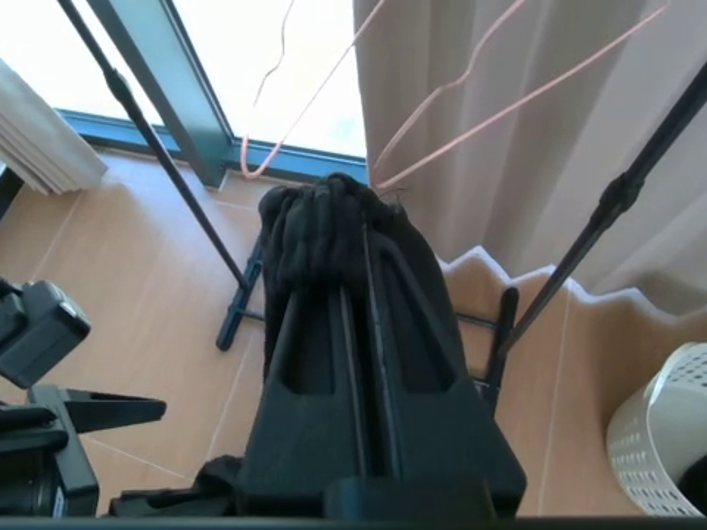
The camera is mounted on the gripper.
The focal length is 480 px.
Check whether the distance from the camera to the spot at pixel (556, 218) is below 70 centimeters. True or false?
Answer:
false
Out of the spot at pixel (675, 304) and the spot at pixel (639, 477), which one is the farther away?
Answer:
the spot at pixel (675, 304)
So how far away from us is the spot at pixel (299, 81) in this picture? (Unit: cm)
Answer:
~129.0 centimeters
